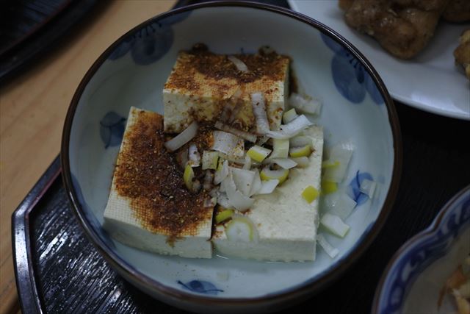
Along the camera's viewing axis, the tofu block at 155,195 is 29.9 cm out.
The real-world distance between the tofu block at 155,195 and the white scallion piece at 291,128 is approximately 6.1 cm.
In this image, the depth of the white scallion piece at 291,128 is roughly 30.9 cm.
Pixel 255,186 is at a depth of 29.7 cm.
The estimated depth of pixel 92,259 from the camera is 30.4 cm.
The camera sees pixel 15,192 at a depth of 32.6 cm.
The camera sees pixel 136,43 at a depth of 32.2 cm.
